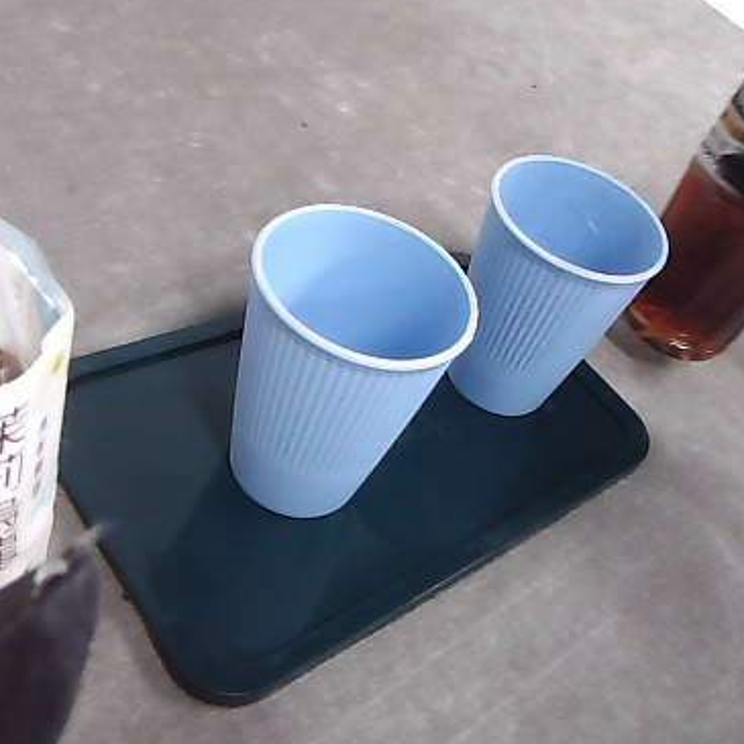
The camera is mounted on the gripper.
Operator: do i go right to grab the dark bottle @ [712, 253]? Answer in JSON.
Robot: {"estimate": true}
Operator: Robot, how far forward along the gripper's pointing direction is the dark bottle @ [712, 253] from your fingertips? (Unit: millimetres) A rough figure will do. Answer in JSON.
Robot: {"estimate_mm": 353}
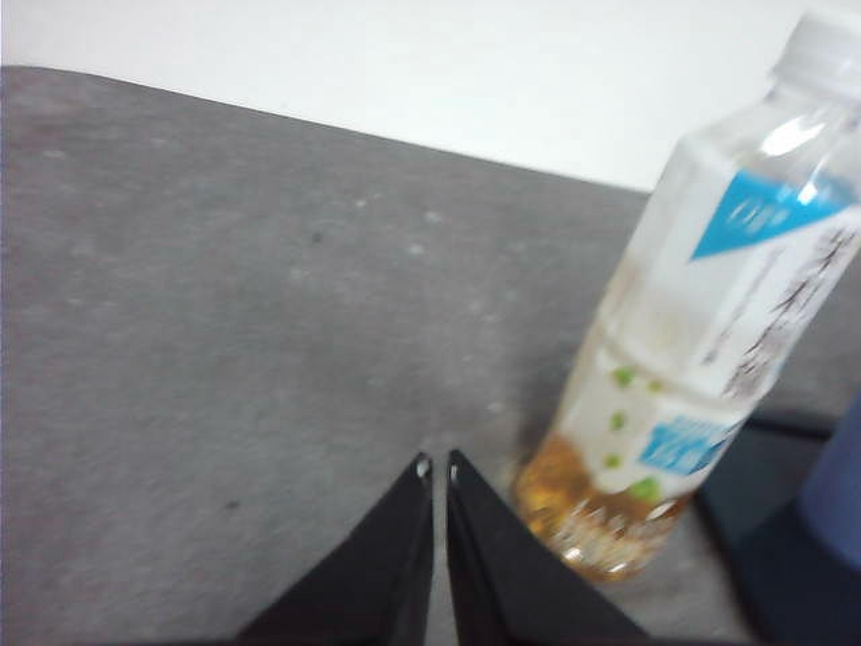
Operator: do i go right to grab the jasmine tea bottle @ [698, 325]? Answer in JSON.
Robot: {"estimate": true}
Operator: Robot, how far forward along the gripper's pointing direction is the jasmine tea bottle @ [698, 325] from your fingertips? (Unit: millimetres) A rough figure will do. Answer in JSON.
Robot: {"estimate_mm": 73}
